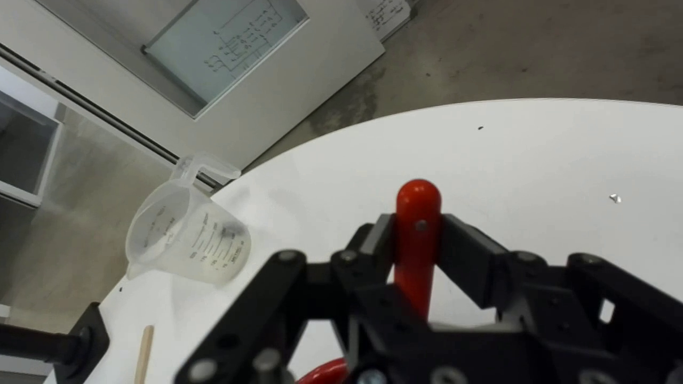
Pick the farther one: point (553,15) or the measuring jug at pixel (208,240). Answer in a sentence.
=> Of point (553,15) and the measuring jug at pixel (208,240), the more remote from the camera is point (553,15).
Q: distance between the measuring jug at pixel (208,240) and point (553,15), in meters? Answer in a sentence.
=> The actual distance between the measuring jug at pixel (208,240) and point (553,15) is close to 1.32 meters.
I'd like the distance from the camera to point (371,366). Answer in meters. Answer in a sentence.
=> Point (371,366) appears at a camera distance of 0.08 meters.
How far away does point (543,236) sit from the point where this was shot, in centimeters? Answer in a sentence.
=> In camera coordinates, point (543,236) has a depth of 24 centimeters.
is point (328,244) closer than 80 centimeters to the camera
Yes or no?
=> yes
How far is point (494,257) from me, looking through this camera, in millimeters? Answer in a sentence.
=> Point (494,257) is at a depth of 122 millimeters.
